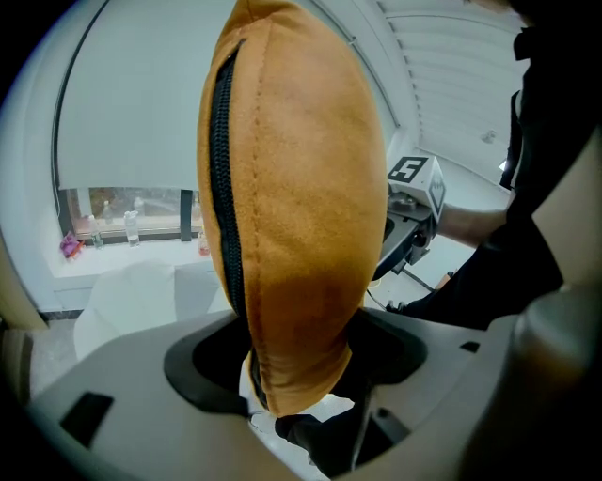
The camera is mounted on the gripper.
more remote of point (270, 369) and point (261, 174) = point (270, 369)
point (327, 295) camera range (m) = 0.063
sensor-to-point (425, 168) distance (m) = 0.128
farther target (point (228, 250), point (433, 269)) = point (433, 269)
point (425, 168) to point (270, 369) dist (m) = 0.249
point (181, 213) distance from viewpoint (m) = 0.781
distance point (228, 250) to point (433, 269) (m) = 3.930
